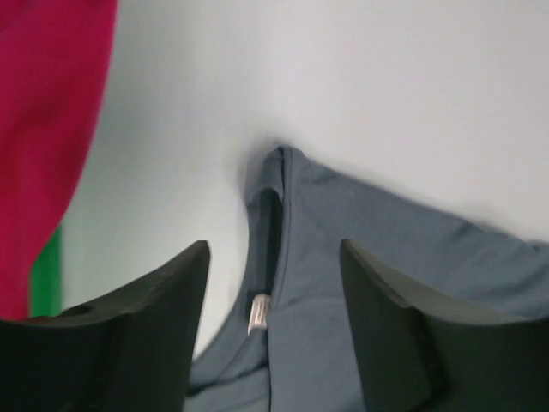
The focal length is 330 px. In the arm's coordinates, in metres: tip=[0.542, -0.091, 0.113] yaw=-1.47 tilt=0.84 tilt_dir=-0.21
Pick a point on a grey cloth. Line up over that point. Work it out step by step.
Grey cloth: at (296, 366)
Spot straight below the gripper: (235, 218)
Gap right in the picture ≈ 0.045 m
Gap up in the picture ≈ -0.120 m
Picture right, in the arm's axes = (cos(yaw), sin(yaw)) = (cos(-1.47), sin(-1.47)) = (0.101, -0.995)
Picture up, in the arm's axes = (-sin(yaw), cos(yaw)) = (0.995, 0.101)
Move = gap right × picture right + gap up × picture up = 0.045 × (0.101, -0.995) + (-0.120) × (0.995, 0.101) = (-0.115, -0.057) m
Target = tip + move = (0.542, -0.091) + (-0.115, -0.057) = (0.427, -0.148) m
Length of the move = √((-0.115)² + (-0.057)²) = 0.128 m
Lined up before moving (within 0.02 m)? 0.128 ≥ 0.02, so no
